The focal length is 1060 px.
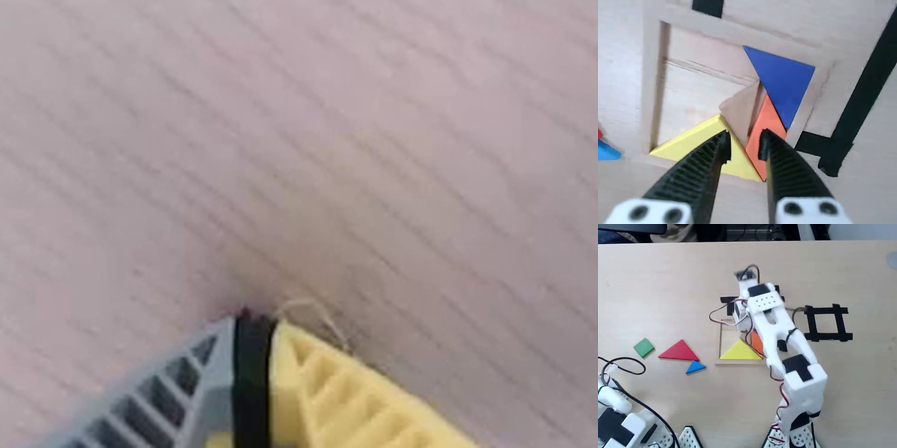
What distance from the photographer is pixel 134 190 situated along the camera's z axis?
0.360ft

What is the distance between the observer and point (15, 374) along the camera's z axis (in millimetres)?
124

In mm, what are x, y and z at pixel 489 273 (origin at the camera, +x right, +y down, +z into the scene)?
(21, 6, 117)

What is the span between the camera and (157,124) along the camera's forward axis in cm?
10.5

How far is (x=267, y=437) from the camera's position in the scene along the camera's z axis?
0.383ft

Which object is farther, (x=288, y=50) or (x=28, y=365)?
(x=28, y=365)

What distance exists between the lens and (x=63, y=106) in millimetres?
104

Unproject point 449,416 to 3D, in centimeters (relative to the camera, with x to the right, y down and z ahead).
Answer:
(1.8, 2.3, 12.9)

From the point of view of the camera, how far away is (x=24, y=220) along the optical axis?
0.111 metres

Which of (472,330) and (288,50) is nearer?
(288,50)

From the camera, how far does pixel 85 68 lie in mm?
102

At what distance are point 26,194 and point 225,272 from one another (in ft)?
0.074

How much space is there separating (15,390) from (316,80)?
0.175ft

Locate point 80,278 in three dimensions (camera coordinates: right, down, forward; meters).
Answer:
(-0.024, 0.006, 0.116)

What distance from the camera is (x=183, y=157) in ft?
0.353

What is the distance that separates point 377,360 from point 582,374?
2.5 cm

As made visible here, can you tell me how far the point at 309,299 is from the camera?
0.119m
